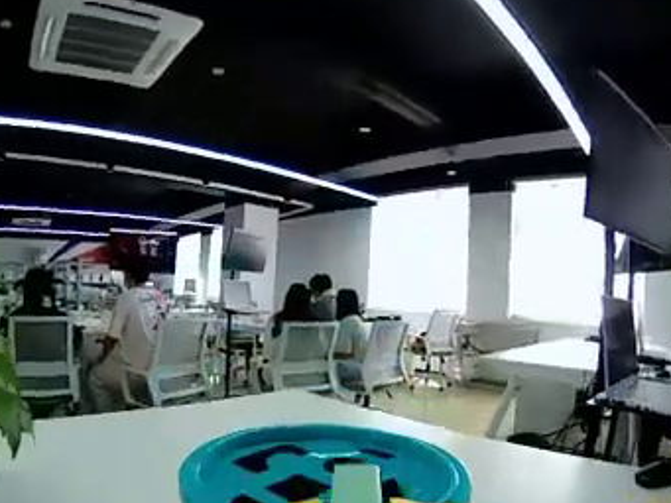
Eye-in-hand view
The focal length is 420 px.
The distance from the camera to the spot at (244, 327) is 3.9 metres.
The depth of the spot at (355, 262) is 6.1 metres.
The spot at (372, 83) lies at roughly 3.4 metres from the camera.
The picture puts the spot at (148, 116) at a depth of 3.8 metres.
